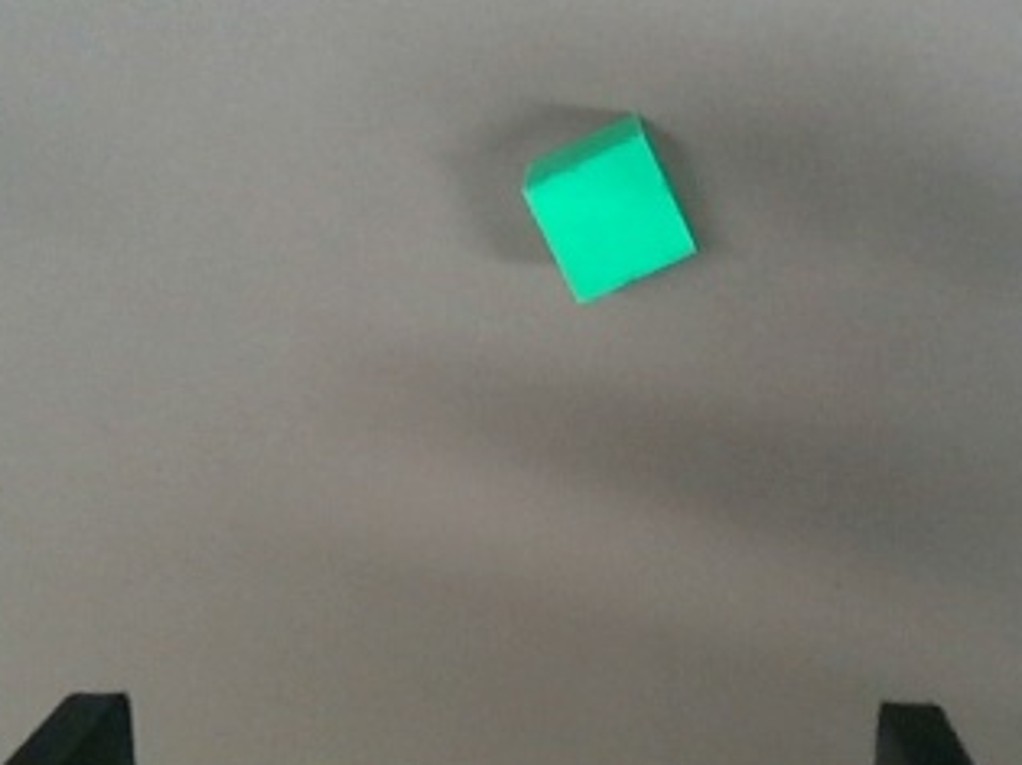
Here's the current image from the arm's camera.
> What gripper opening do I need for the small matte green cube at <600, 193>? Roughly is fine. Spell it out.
three centimetres
